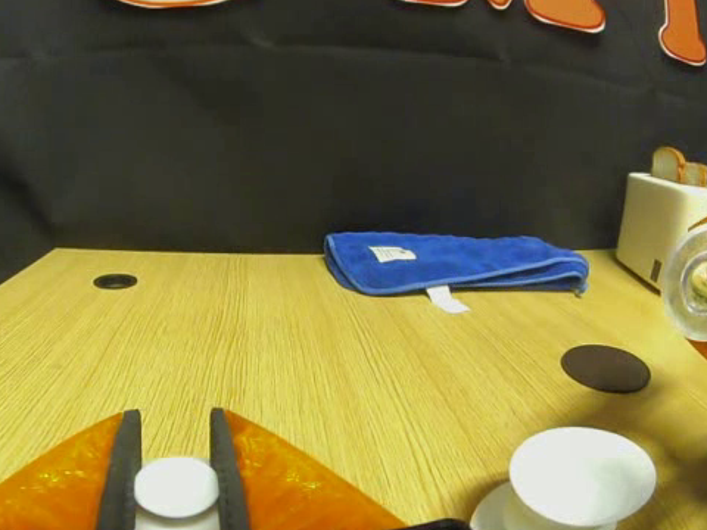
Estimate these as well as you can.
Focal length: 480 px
**Depth reading at pixel (33, 511)? I need it in mm. Roughly is fine. Tell me briefly.**
Maybe 73mm.

**Depth reading at pixel (133, 379)? I need it in mm. Roughly is fine. Tell me briefly.**
Maybe 341mm.

**Depth reading at pixel (206, 326)? I need it in mm. Roughly is fine. Tell me briefly.**
Maybe 467mm.

